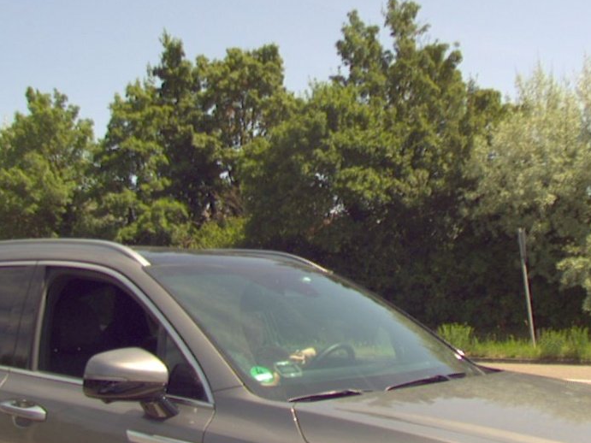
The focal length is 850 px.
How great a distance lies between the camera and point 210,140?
2977cm

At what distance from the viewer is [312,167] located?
23.7m

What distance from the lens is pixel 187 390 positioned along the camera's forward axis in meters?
4.63

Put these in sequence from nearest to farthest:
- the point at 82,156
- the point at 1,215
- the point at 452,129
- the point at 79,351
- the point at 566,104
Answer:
the point at 79,351
the point at 566,104
the point at 452,129
the point at 1,215
the point at 82,156

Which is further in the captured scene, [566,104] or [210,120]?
[210,120]

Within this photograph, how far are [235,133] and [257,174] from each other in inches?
452

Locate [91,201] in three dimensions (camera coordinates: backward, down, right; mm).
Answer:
(-30055, -692, -7281)

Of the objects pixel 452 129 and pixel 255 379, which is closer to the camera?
pixel 255 379

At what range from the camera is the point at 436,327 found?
3770 mm

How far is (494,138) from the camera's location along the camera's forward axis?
2554 centimetres

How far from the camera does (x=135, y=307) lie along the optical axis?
483 centimetres

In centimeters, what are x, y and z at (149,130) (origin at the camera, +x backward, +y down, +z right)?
(-2965, -306, -513)

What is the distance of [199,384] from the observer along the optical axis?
394cm

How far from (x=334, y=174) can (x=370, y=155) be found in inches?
49.3

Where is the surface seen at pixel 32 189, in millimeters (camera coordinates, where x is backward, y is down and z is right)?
(-29058, -1076, -9109)

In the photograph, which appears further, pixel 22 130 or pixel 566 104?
pixel 22 130

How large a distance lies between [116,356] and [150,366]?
1.19m

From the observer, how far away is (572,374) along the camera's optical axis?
3371 millimetres

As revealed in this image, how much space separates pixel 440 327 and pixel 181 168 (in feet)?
89.6

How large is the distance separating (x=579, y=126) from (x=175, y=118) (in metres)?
15.5

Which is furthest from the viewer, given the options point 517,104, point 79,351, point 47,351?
point 517,104

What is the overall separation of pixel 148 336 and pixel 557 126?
20.8 m

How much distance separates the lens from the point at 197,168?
31.7 metres
